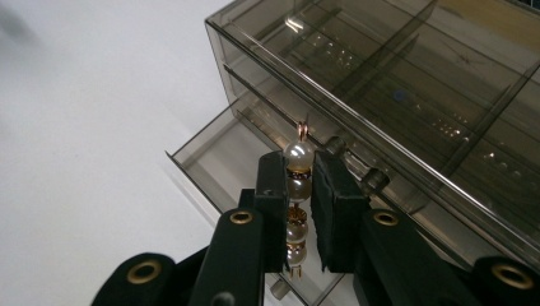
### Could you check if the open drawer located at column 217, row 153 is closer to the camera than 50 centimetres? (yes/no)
Yes.

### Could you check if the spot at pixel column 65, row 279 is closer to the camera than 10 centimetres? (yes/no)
No.

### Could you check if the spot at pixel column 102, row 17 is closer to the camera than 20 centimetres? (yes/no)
No.

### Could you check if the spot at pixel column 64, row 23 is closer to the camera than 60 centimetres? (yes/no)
Yes.

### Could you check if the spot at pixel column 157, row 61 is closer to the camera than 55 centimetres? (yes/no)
Yes.

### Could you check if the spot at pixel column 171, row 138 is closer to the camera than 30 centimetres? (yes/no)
Yes.

